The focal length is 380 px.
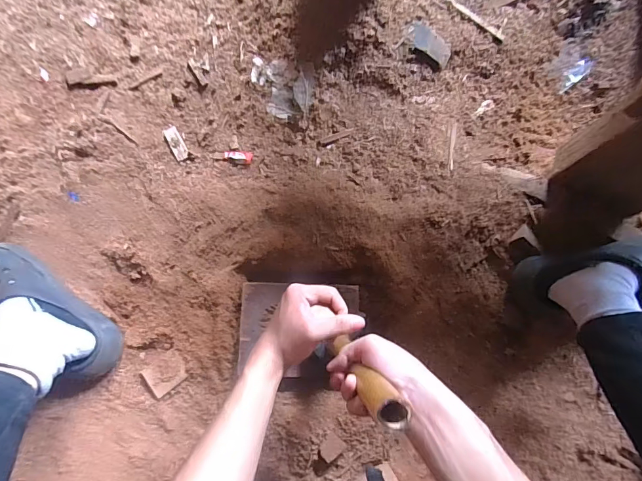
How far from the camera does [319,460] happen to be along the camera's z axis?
0.560m

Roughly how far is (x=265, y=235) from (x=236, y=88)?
277 mm

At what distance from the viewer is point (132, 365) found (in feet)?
1.976

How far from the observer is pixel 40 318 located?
52.6 centimetres

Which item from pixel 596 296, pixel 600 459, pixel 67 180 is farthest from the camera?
pixel 67 180

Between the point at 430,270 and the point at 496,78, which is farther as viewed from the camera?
the point at 496,78

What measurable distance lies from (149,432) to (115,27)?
27.87 inches

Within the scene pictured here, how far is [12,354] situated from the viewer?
47.1 centimetres

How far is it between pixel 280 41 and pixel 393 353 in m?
0.584

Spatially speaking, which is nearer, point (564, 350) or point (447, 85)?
point (564, 350)

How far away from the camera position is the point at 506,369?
1.985ft

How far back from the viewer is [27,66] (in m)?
0.711

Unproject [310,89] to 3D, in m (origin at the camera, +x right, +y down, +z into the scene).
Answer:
(-0.018, -0.262, 0.682)

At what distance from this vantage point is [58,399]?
586 millimetres

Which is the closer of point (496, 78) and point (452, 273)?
point (452, 273)

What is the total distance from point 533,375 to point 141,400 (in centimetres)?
61.8

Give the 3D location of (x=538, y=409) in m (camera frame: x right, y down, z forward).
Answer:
(0.343, 0.267, 0.587)

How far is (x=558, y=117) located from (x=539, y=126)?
0.076 metres

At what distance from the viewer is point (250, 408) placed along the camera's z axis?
0.344 m

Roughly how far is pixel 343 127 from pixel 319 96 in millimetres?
72

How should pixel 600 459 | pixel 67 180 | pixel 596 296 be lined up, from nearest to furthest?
1. pixel 596 296
2. pixel 600 459
3. pixel 67 180

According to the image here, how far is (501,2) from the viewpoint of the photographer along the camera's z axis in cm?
76.2

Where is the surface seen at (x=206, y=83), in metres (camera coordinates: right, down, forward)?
(-0.202, -0.277, 0.701)
